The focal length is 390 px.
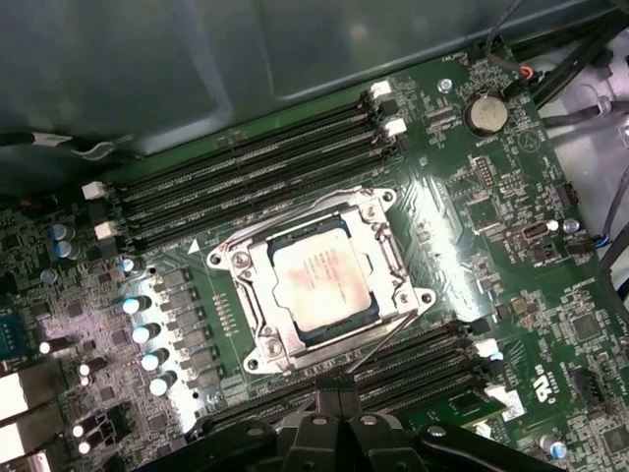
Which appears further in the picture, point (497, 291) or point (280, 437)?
point (497, 291)

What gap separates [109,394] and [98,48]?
6.18 inches

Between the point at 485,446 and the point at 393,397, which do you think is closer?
the point at 485,446

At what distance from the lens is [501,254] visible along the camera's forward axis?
204mm

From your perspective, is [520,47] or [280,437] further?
[520,47]

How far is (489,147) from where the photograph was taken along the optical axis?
0.686 ft

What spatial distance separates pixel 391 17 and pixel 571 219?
0.140 meters

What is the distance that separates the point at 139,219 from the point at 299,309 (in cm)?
9.2

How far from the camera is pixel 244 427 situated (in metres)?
0.102

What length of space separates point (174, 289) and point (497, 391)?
6.38 inches

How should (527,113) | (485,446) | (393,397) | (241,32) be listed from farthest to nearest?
(527,113), (393,397), (241,32), (485,446)

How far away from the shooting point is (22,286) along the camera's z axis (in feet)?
0.638

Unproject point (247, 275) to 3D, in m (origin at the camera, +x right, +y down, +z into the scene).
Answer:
(-0.033, 0.018, 0.196)

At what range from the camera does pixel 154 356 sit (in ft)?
0.609

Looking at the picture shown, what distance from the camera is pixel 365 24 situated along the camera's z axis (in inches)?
6.28

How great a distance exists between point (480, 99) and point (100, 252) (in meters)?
0.212

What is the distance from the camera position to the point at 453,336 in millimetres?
195

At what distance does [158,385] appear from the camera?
0.606 ft

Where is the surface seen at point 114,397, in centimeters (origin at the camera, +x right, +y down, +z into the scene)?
(-9.8, 7.8, 19.2)

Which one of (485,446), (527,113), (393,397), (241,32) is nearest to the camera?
(485,446)

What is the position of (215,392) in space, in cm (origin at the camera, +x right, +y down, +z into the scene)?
(-4.8, 7.6, 19.4)

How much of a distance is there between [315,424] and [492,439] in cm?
13.7

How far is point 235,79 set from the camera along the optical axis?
166 millimetres
